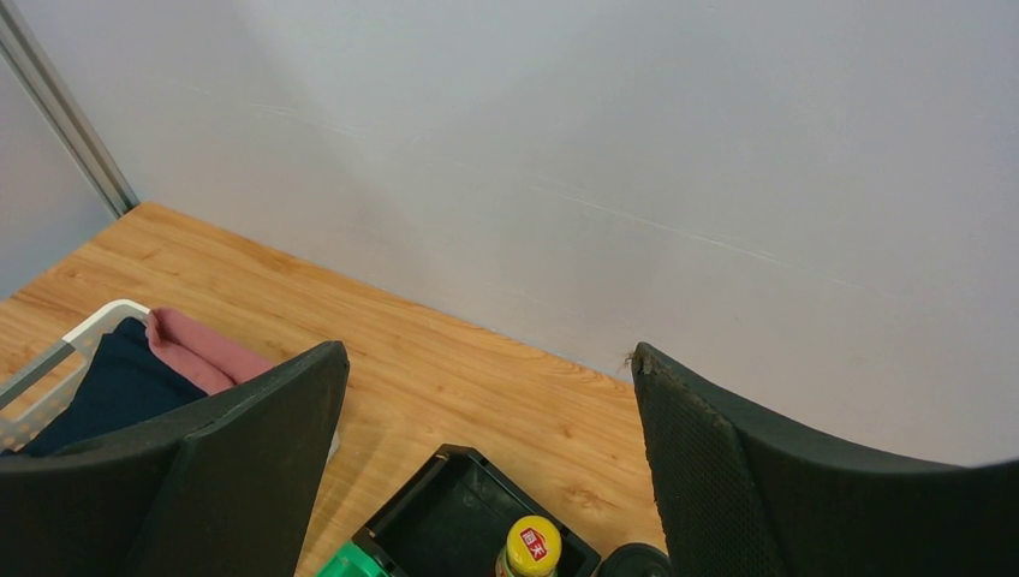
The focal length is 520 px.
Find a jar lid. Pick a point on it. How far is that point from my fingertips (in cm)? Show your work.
Where the fingertips would meet: at (484, 353), depth ≈ 14.9 cm
Jar lid: at (532, 540), depth ≈ 31.2 cm
Ahead = object depth - fingertip depth = 31.2 - 14.9 = 16.3 cm
Right of the fingertips ≈ 2.3 cm
Down from the fingertips ≈ 13.5 cm
Total distance = sqrt(ahead^2 + right^2 + down^2) = sqrt(16.3^2 + 2.3^2 + 13.5^2) = 21.3 cm
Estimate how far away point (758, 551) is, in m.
0.072
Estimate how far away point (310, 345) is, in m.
0.623
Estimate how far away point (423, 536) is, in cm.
48.6
